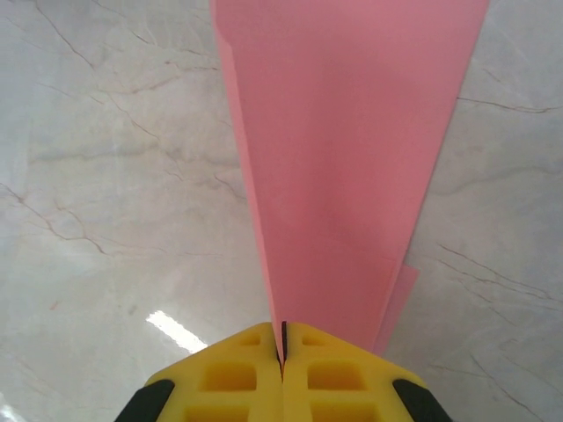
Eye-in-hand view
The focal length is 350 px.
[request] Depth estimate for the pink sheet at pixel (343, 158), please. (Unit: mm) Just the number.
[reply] 117
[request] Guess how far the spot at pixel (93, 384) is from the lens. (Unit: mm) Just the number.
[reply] 128
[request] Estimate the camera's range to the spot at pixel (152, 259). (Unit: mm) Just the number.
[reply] 130
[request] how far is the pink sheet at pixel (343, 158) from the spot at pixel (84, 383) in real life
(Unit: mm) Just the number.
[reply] 127
